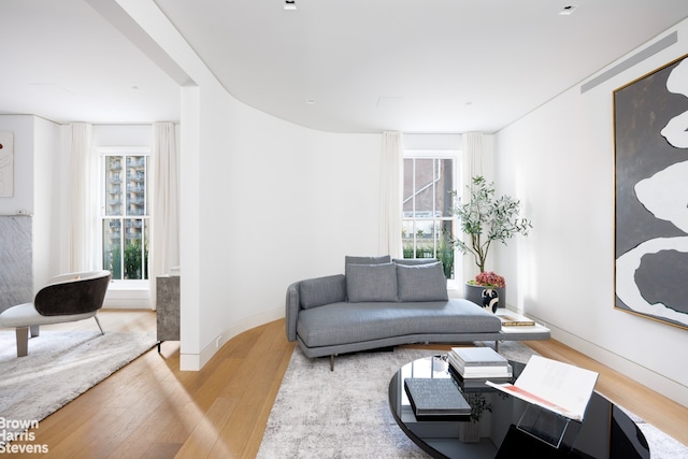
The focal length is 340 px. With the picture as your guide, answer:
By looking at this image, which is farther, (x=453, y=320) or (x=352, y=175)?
(x=352, y=175)

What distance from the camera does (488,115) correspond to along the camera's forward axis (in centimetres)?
468

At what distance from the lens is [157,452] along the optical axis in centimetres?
197

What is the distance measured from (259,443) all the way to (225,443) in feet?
0.70

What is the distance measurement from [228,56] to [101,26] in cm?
95

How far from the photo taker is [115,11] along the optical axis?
2.02 metres

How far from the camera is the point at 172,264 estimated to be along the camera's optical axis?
5.21m

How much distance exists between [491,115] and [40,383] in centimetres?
575

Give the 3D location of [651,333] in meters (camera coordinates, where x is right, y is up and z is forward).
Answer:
(2.52, -0.85, 2.74)

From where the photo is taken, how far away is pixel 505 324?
357cm

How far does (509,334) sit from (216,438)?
281 centimetres

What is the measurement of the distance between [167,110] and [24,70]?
149 centimetres

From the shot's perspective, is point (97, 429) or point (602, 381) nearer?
point (97, 429)

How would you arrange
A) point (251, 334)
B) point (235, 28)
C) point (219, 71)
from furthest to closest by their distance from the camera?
point (251, 334), point (219, 71), point (235, 28)

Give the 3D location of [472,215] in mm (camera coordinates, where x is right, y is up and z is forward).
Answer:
(2044, 222, 5336)

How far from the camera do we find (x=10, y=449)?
2006mm

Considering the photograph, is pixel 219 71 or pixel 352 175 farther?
pixel 352 175

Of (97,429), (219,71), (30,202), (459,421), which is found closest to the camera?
(459,421)

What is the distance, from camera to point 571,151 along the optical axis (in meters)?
3.66

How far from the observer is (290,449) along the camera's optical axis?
6.41 feet

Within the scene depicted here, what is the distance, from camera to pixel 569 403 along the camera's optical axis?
1669mm

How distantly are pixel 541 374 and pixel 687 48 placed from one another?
103 inches

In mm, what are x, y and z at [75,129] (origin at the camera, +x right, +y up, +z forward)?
(-4158, 1550, 5199)
